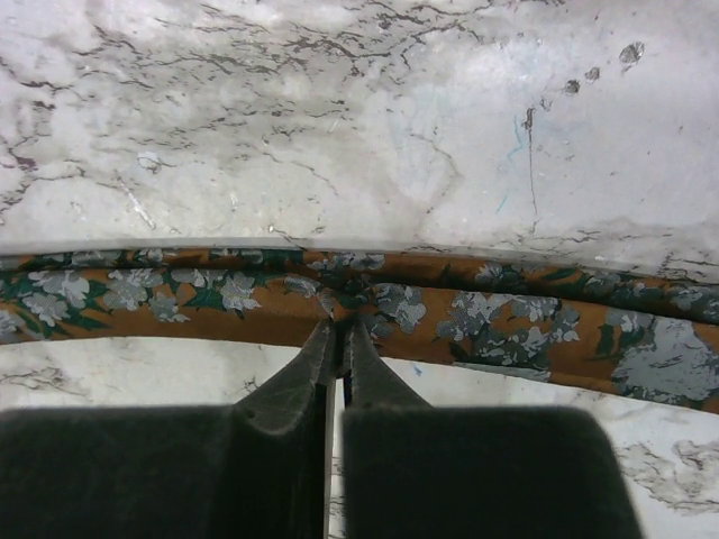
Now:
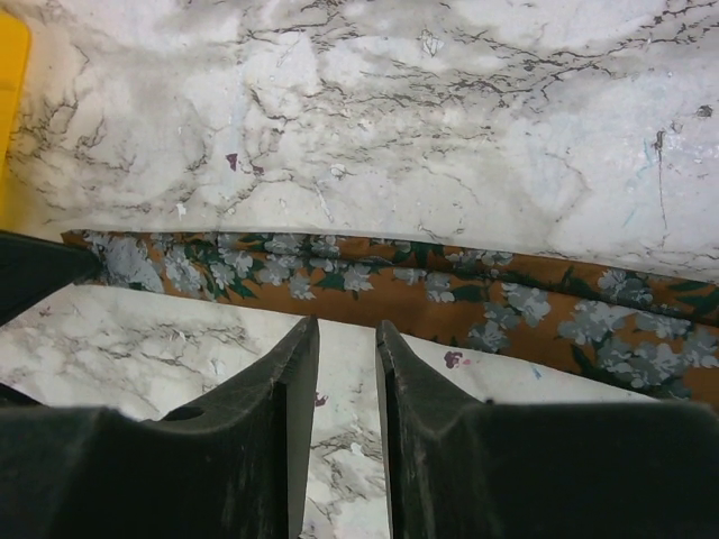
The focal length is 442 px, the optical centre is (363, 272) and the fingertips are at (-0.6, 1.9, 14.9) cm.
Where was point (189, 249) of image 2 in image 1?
out of view
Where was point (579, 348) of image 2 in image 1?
[456, 344]
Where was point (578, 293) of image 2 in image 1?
[453, 286]
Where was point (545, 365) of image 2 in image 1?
[424, 362]
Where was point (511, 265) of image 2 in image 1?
[383, 268]
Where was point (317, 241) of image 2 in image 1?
[138, 260]
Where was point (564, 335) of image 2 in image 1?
[442, 335]
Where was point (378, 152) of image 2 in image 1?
[201, 135]
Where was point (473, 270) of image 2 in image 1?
[341, 276]
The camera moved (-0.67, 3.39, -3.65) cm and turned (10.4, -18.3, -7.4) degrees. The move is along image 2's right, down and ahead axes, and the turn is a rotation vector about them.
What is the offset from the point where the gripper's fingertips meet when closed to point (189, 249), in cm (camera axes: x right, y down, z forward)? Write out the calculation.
Same point in image 1: out of view, so can't triangulate
Estimated depth ~ 23.4 cm
Right of the camera = (x - centre x) * depth / focal length = (189 - 363) * 23.4 / 442 = -9.2 cm
Down from the camera = (y - centre y) * depth / focal length = (249 - 272) * 23.4 / 442 = -1.2 cm
From the fingertips = (right, down, depth) - fingertips = (-9.2, -1.2, 23.4) - (-0.6, 1.9, 14.9) = (-8.6, -3.1, 8.5) cm
Between the fingers? no
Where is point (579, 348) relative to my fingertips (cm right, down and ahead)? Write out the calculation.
Same point in image 1: (456, 344)
Lens distortion: small
With the camera's turn undone = (456, 344) rotated by (-10.4, 18.3, 7.4) degrees = (612, 470)
Parallax in y = 470 - 348 = 122 px
Pixels from centre = 470 - 272 = 198 px
Depth = (focal length * move down - pixels from centre * move ahead) / parallax = (442 * 3.39 - 198 * (-3.65)) / 122 = (1498.38 - (-722.7)) / 122 = 2221.08 / 122 = 18.2 cm
Right of the camera = (x - centre x) * depth / focal length = (579 - 363) * 18.2 / 442 = 8.9 cm
Down from the camera = (y - centre y) * depth / focal length = (348 - 272) * 18.2 / 442 = 3.1 cm
From the fingertips = (right, down, depth) - fingertips = (8.9, 3.1, 18.2) - (-0.6, 1.9, 14.9) = (9.5, 1.2, 3.3) cm
Between the fingers? no
